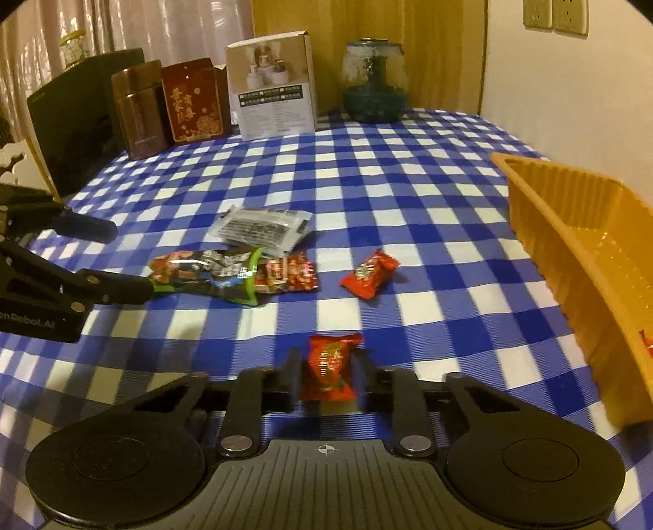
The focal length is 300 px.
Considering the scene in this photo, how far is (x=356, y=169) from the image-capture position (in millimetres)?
361

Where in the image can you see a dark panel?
(69, 118)

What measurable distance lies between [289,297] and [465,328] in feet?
0.40

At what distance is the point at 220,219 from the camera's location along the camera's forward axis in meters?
0.27

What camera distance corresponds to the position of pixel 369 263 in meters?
0.21

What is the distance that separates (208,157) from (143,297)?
14.26 inches

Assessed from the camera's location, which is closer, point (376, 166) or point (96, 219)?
point (96, 219)

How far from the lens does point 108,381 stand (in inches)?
6.50

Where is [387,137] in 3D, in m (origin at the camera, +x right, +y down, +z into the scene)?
(0.101, -0.234, 0.450)

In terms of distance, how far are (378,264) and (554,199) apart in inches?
8.58

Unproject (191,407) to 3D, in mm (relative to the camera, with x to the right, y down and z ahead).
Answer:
(-34, 32, 68)

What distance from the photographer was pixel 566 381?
141 mm

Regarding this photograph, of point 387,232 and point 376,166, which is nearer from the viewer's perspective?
point 387,232

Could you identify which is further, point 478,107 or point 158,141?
point 478,107

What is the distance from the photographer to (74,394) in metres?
0.15

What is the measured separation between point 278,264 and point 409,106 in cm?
57.5

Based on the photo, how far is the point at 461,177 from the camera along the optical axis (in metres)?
0.34

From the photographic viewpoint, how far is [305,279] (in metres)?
0.21

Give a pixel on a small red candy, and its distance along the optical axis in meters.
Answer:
(331, 365), 0.134 meters
